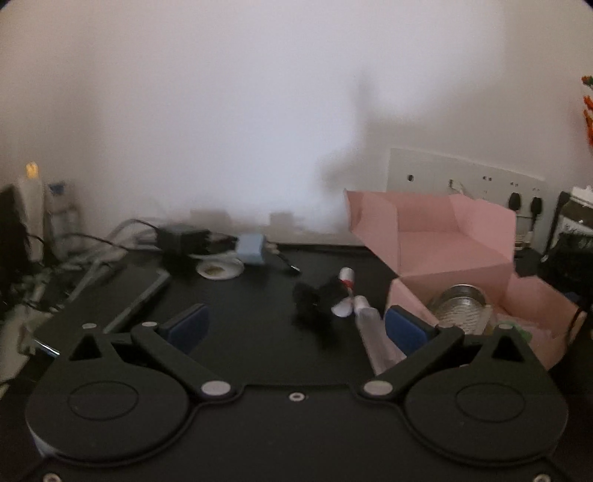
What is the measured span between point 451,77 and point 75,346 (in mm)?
551

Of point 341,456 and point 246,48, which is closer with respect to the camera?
point 341,456

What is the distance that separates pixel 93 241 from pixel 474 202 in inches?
24.62

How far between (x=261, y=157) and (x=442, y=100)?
0.320 meters

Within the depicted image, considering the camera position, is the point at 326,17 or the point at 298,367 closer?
the point at 298,367

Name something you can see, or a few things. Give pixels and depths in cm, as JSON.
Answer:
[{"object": "small white dish", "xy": [219, 268], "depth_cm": 32.9}, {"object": "blue-grey plug", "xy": [252, 248], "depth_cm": 32.7}, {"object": "black adapter", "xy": [182, 237], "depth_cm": 32.9}, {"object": "pink box", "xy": [456, 252], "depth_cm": 26.4}, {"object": "dark desk", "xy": [241, 296], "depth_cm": 28.0}, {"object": "shiny tin", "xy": [461, 307], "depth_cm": 20.9}]

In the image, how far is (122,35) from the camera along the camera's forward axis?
0.299 meters

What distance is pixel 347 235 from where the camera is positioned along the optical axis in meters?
0.444

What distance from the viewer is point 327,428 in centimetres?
4.8

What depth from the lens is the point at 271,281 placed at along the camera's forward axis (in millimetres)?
311

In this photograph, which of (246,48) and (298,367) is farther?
(246,48)

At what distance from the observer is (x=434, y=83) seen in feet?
1.200

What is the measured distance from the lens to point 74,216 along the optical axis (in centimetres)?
37.8

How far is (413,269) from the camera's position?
8.82 inches

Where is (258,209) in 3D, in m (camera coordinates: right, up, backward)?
(-0.061, 0.050, -0.424)

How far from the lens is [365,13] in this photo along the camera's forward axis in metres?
0.322

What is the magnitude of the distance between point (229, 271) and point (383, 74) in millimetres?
368

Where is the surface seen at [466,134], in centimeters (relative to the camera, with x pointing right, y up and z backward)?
(29.6, 18.9, -39.6)
